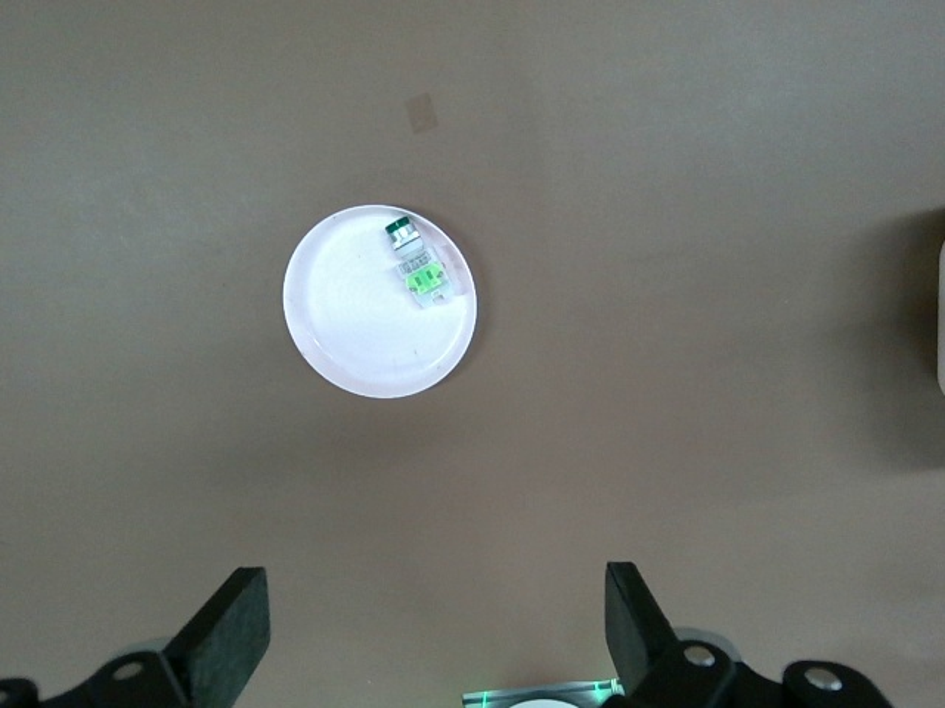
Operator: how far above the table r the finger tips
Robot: 40.2 centimetres
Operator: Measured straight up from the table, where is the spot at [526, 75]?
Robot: 0.0 centimetres
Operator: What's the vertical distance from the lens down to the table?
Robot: 54.3 centimetres
